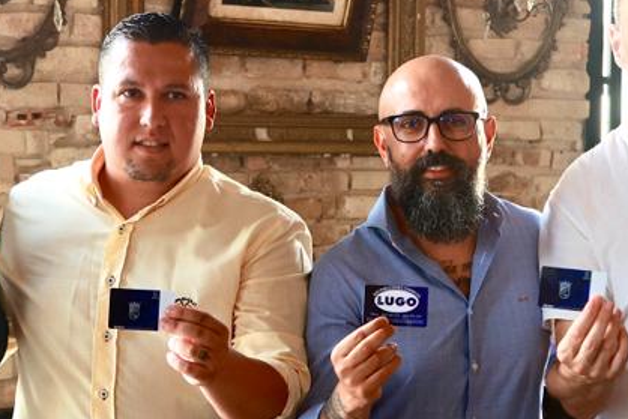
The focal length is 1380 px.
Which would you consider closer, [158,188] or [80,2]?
[158,188]

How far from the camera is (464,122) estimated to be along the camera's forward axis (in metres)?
2.87

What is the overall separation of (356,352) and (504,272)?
0.47 m

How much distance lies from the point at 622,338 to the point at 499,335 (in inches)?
12.6

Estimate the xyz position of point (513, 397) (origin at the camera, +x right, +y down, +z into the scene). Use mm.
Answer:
(404, 381, 2774)

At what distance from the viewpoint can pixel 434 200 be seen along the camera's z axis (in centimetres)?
283

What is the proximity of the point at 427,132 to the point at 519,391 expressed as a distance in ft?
1.85

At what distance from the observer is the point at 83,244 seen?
2.89 meters

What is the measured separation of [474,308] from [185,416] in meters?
0.63

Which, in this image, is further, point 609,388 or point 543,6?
point 543,6

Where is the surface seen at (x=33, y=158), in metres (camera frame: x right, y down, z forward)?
(-0.82, -0.15, 4.12)

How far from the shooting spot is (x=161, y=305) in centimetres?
276

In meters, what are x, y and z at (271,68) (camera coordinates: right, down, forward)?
(-0.14, -0.47, 4.66)

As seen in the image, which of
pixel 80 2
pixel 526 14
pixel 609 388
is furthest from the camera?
pixel 526 14

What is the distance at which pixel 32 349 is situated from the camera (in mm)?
2906

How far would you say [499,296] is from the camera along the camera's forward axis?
2.80m

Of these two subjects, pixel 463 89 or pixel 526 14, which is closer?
pixel 463 89

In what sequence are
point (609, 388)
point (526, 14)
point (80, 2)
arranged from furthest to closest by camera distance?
point (526, 14)
point (80, 2)
point (609, 388)

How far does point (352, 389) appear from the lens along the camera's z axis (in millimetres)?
2526

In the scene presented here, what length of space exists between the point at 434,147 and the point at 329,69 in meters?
1.98

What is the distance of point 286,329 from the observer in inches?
111

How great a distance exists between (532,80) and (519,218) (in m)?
2.41

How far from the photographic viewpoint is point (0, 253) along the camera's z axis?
2.99 m
